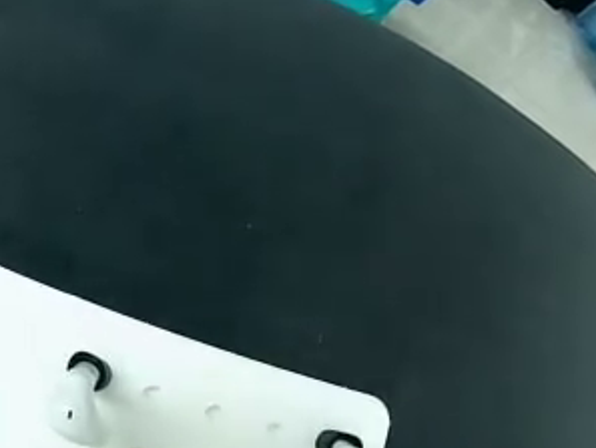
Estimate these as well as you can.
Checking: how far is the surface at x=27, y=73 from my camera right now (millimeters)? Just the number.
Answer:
148
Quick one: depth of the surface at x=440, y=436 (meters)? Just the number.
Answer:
0.143
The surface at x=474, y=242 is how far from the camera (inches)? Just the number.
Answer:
7.2
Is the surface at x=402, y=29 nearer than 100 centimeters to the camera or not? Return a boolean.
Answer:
false
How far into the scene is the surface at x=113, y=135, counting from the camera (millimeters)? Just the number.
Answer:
149
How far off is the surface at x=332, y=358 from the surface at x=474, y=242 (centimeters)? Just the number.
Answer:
9.0
